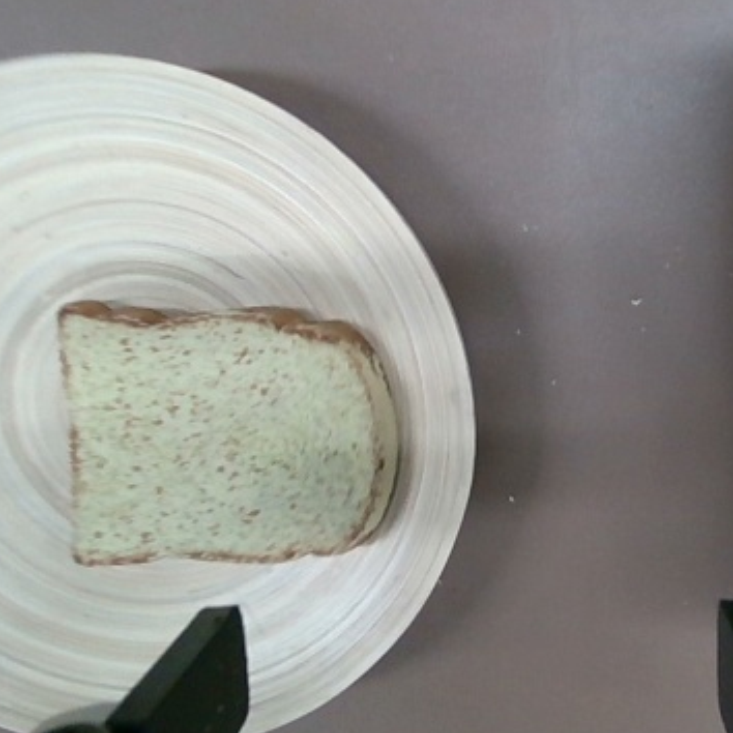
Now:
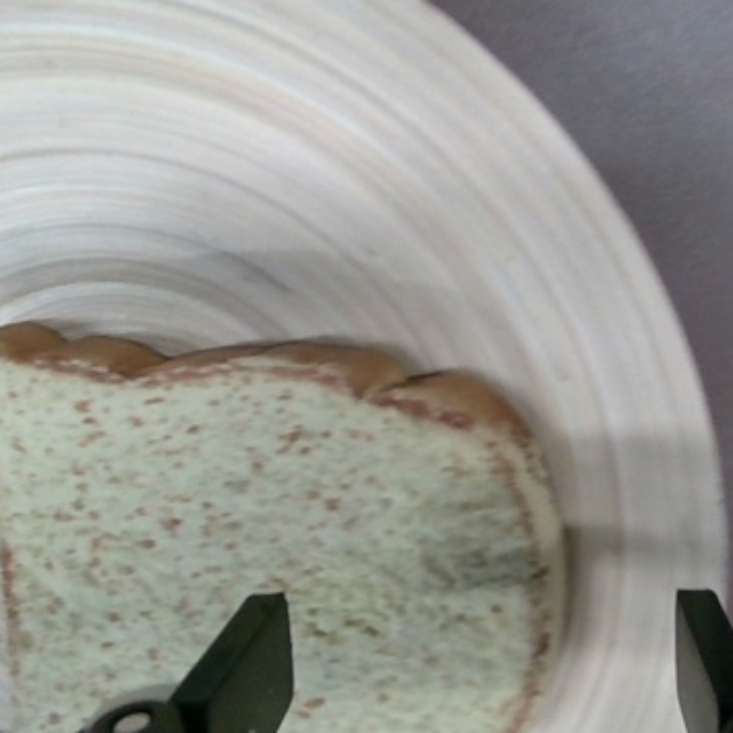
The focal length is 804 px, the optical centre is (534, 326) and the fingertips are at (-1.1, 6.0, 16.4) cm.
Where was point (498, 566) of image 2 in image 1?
[354, 420]
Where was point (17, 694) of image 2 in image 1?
[76, 520]
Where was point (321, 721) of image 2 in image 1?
[258, 524]
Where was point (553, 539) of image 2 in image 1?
[384, 407]
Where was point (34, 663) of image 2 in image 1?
[87, 500]
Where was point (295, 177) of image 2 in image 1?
[245, 214]
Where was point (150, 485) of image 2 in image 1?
[161, 386]
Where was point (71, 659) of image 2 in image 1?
[110, 496]
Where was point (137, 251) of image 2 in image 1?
[155, 256]
